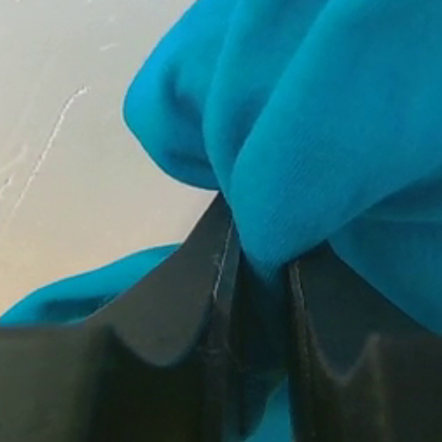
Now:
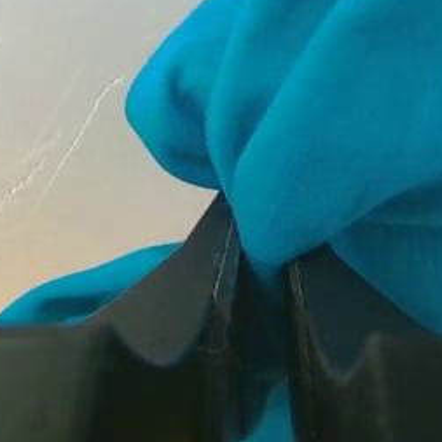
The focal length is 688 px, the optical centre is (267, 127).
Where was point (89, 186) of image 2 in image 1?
[62, 199]
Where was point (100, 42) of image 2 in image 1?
[60, 54]
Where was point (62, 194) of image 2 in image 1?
[34, 209]
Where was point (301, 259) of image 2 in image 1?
on the gripper
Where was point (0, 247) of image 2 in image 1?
out of view
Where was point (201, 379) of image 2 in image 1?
on the gripper
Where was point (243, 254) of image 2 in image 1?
on the gripper
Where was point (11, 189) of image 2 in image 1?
out of view
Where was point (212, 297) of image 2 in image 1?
on the gripper
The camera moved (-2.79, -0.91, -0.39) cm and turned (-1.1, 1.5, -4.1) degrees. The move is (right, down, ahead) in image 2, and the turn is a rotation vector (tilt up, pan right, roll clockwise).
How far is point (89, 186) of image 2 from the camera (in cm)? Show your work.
In image 1: (62, 199)
Lens distortion: small
Corrected for the turn = (62, 199) rotated by (1.1, -1.5, 4.1) degrees = (38, 171)
Shift in x = 38 - 89 = -51 px
Pixels from centre = 38 - 267 = -229 px
Depth = (focal length × move right - pixels from centre × move ahead) / shift = (688 × (-2.79) - (-229) × (-0.39)) / (-51) = (-1919.52 - 89.31) / (-51) = -2008.83 / (-51) = 39.4 cm
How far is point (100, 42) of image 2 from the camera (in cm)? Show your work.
In image 1: (60, 54)
Lens distortion: small
Corrected for the turn = (60, 54) rotated by (1.1, -1.5, 4.1) degrees = (46, 25)
Shift in x = 46 - 100 = -54 px
Pixels from centre = 46 - 267 = -221 px
Depth = (focal length × move right - pixels from centre × move ahead) / shift = (688 × (-2.79) - (-221) × (-0.39)) / (-54) = (-1919.52 - 86.19) / (-54) = -2005.71 / (-54) = 37.1 cm
